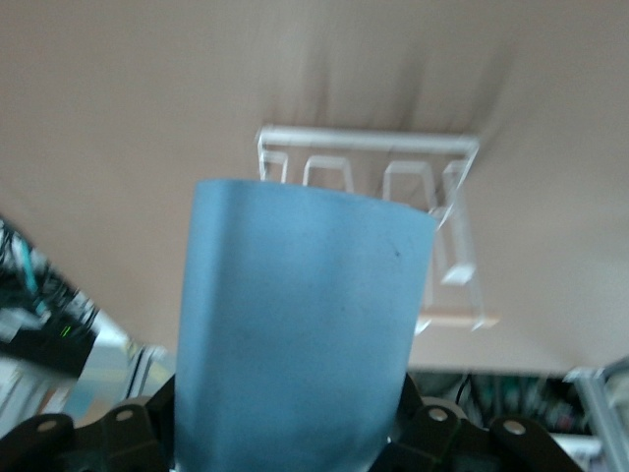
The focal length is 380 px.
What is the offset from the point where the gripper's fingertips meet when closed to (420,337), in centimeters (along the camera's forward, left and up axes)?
(67.1, -23.6, -15.2)

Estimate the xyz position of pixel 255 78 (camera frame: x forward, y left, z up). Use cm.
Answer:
(34.9, 5.8, 14.9)

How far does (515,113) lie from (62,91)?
17.48 inches

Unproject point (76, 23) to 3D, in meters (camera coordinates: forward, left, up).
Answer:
(0.317, 0.203, 0.182)

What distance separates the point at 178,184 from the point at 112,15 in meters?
0.201

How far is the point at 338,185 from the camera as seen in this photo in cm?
45.8

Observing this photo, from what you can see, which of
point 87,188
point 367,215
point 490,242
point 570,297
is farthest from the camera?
point 570,297

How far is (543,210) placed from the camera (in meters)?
0.476

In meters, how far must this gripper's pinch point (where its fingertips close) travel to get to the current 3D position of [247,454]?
0.073

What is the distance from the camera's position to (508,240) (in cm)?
53.0

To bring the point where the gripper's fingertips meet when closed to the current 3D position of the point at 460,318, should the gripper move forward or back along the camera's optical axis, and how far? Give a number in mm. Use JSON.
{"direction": "forward", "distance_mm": 174}

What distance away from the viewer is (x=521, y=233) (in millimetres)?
516

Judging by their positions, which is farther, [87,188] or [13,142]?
[87,188]

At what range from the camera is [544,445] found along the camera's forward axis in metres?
0.096

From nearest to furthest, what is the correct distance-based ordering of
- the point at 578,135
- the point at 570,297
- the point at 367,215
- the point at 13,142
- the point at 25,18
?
the point at 367,215
the point at 25,18
the point at 578,135
the point at 13,142
the point at 570,297

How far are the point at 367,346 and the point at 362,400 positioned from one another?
0.015 meters

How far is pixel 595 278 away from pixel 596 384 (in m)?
0.543

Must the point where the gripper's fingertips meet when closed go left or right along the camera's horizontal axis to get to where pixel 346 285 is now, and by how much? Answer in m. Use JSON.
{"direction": "right", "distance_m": 0.017}

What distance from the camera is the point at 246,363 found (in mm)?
90

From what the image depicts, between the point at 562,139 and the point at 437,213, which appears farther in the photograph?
the point at 437,213

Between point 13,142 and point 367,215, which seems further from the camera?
point 13,142

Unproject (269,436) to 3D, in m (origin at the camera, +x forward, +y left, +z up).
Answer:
(0.091, 0.011, -0.047)

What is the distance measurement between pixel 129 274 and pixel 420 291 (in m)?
0.673

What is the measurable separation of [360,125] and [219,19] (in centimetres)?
15.9

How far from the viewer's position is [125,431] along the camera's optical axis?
0.102 m

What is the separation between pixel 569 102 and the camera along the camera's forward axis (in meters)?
0.352

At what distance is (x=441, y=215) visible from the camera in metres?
0.489
